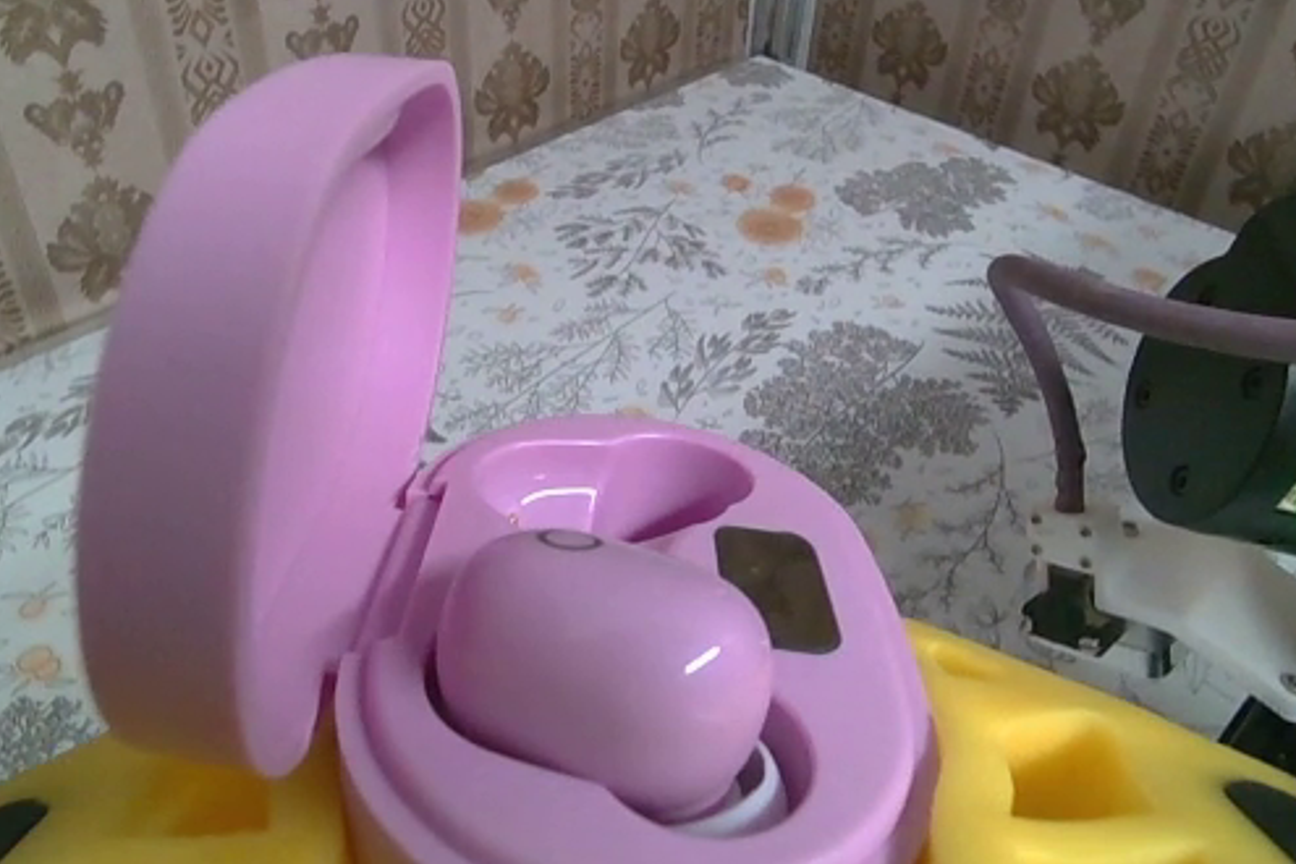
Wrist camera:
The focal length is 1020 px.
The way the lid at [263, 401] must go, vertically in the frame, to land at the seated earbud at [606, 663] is down.
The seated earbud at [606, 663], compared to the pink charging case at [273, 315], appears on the right side in the image.
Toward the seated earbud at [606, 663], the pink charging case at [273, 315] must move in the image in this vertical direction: down.
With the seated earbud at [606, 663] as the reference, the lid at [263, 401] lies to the left in the picture.
